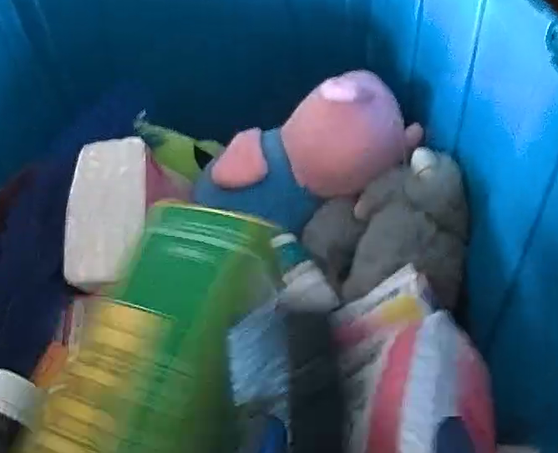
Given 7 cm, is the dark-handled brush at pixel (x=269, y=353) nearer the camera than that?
No
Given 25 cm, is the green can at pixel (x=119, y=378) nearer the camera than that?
Yes
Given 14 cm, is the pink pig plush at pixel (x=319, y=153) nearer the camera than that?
No
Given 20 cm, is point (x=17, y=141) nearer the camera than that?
No
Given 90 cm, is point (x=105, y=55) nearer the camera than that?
Yes
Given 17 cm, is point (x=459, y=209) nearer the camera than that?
No
